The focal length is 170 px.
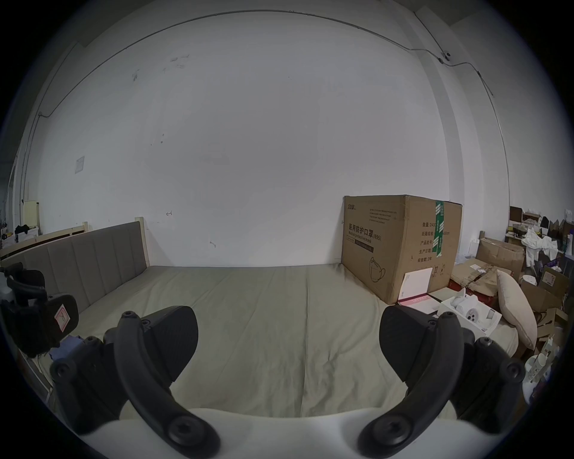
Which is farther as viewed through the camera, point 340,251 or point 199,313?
point 340,251

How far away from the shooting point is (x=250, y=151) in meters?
1.036

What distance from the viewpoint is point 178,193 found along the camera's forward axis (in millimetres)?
1015

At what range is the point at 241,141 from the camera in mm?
1015

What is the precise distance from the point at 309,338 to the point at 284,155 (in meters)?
1.042

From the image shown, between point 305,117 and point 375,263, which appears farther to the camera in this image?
point 305,117

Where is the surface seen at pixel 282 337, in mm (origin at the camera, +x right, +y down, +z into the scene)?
(-17, 361, 495)

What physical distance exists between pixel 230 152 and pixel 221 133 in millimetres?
161

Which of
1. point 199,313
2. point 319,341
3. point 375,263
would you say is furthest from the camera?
point 375,263

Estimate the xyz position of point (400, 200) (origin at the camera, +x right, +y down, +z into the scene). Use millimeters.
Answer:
(474, -124, 605)

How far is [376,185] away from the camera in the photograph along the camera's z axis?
117.0 centimetres

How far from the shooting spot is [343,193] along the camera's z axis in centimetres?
116.2

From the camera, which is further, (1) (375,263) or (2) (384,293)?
(1) (375,263)

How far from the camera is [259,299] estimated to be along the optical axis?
73.8cm

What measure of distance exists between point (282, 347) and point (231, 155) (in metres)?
1.094

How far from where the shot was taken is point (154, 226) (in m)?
1.019

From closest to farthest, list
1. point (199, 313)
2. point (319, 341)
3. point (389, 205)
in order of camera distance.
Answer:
point (319, 341) < point (199, 313) < point (389, 205)

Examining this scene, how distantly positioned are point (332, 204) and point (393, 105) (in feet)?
3.678

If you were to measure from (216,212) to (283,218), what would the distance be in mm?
454

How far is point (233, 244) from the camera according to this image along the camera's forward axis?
1122mm

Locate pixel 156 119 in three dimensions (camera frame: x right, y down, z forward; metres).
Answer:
(-1.020, -0.860, 0.880)

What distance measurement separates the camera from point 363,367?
0.344 meters

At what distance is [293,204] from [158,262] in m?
1.130
